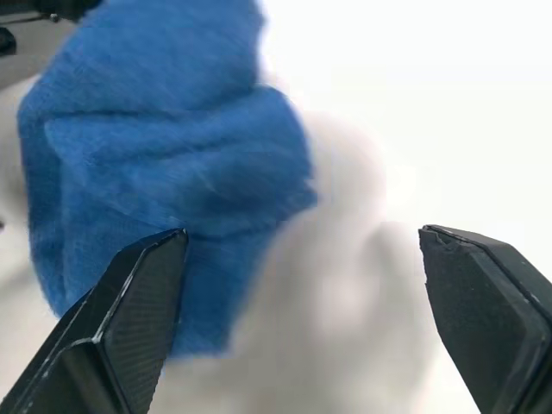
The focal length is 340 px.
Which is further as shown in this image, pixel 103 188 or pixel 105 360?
pixel 103 188

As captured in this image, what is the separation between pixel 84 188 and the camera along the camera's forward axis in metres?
0.10

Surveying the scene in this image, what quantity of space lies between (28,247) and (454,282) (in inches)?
5.40

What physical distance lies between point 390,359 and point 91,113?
124mm

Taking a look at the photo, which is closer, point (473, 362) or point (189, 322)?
point (473, 362)

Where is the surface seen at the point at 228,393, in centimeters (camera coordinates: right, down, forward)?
(-1.3, 5.4, 9.8)

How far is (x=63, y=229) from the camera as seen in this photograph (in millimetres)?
104

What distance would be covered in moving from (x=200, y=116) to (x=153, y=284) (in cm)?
5.1

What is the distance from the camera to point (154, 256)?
7.6 cm

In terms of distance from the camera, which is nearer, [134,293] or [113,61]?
[134,293]

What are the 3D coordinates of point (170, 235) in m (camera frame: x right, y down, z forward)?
(-0.025, 0.007, 0.085)

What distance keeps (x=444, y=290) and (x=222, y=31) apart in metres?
0.09

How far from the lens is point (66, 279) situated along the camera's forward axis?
0.10m

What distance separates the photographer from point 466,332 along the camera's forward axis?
7.4 cm

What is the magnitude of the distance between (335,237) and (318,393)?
0.185 ft

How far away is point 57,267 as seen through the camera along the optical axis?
4.05 inches

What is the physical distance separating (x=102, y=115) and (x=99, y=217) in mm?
30

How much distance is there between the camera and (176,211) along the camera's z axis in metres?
0.10

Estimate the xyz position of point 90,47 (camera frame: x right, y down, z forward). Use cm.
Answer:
(-5.0, -4.4, 9.2)

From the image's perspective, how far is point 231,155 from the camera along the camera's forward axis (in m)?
0.10

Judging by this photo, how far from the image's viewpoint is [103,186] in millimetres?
99
